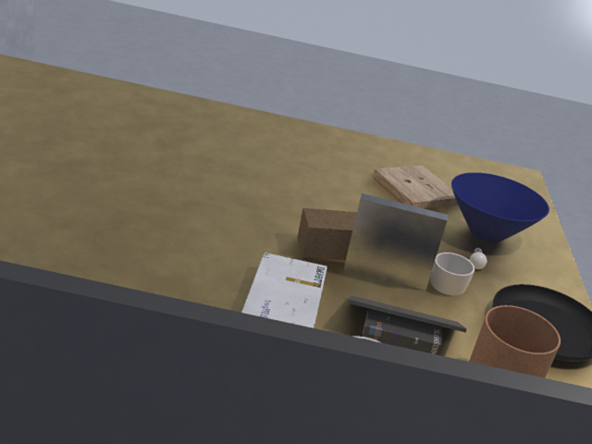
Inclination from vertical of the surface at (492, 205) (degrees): 38
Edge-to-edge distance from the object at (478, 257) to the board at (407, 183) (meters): 0.168
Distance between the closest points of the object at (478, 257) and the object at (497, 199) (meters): 0.047
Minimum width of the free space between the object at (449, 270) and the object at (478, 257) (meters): 0.044
